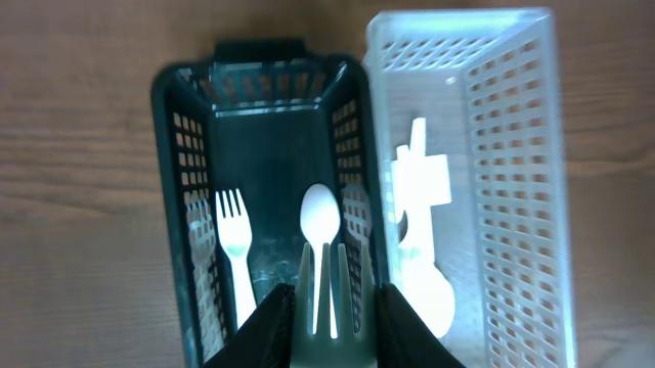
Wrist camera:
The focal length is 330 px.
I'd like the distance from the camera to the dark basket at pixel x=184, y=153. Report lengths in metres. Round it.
0.21
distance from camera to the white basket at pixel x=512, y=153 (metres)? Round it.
0.25
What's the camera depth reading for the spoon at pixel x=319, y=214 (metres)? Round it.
0.28
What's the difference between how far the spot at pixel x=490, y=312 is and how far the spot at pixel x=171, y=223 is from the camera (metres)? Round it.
0.12
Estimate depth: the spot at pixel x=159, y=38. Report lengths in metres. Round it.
0.26
